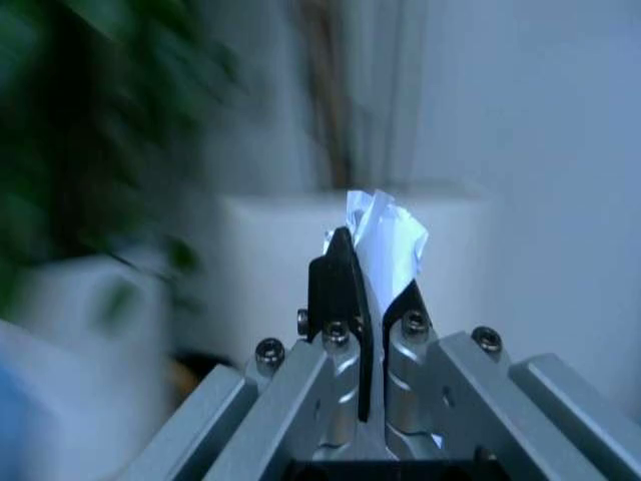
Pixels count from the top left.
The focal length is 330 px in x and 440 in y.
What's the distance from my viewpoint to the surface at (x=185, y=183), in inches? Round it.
32

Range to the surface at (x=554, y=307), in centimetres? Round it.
72

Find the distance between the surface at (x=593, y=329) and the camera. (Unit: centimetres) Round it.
69

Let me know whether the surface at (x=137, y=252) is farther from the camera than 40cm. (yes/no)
yes

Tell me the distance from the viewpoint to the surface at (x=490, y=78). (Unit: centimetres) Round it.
75

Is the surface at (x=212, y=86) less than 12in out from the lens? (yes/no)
no

